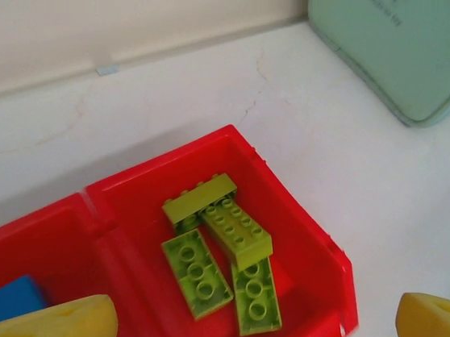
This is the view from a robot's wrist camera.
[request] How far away does the blue lego sit from the point where this was shot? Use inches. Number only.
[reply] 7.1
[request] How much more must the gripper move forward for its fingers to be level with the green legos? Use inches. Number only.
[reply] 5.2
[request] How much lateral travel brings the tool tip in line with the green legos? Use inches. Number only. Positive means right.
[reply] -0.8
[request] Operator check: the blue lego left or right of TCP?
[reply] left
